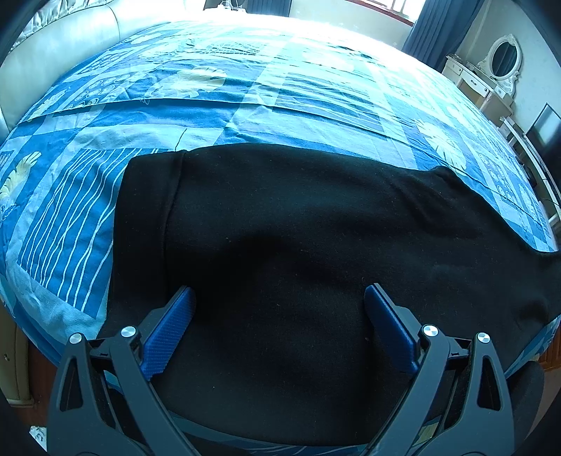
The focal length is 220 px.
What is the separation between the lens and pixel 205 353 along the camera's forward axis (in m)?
0.091

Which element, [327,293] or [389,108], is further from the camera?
[389,108]

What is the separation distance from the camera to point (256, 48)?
1.218 feet

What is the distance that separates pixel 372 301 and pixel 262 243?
0.065m

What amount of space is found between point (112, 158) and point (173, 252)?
0.500 ft

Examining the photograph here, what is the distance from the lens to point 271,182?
5.10 inches

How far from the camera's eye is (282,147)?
147mm

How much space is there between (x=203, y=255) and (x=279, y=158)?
7.9cm

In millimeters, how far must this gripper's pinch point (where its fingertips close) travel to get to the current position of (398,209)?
100

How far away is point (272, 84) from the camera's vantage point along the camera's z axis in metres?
0.263

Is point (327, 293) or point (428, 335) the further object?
point (327, 293)

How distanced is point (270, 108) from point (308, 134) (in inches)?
2.43

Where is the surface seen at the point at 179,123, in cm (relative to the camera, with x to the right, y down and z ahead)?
(-11.0, -11.3, 19.9)

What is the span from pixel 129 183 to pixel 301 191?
0.370 ft

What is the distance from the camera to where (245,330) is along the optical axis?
98mm

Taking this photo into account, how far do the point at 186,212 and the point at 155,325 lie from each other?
6.4 centimetres

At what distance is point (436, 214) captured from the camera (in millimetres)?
153

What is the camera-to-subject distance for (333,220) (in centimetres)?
12.2

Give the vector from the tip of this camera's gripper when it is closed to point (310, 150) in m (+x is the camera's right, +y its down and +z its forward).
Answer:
(0.022, -0.091, 0.021)

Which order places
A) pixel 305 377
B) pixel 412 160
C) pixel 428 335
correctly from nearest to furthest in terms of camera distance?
pixel 428 335 < pixel 305 377 < pixel 412 160

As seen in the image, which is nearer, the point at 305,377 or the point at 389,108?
the point at 305,377

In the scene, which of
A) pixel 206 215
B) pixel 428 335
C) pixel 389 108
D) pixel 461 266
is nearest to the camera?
pixel 428 335

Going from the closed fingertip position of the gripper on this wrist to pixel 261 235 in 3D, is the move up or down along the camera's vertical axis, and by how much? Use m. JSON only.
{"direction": "up", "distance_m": 0.030}

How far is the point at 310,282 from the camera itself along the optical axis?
10.9 cm

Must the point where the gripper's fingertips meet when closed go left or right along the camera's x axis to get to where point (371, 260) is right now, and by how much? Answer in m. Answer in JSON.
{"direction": "right", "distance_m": 0.054}

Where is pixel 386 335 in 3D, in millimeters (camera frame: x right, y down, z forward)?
(49, 50, 82)

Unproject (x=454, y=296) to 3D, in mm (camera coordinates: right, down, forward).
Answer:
(138, 55, 123)
